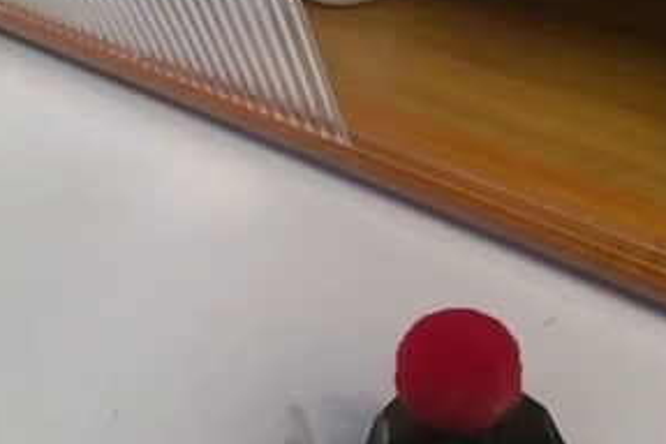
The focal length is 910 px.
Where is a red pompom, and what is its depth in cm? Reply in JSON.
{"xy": [459, 366], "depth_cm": 9.3}
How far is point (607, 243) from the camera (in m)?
0.250
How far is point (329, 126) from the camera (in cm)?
30.9
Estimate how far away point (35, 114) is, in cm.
38.4
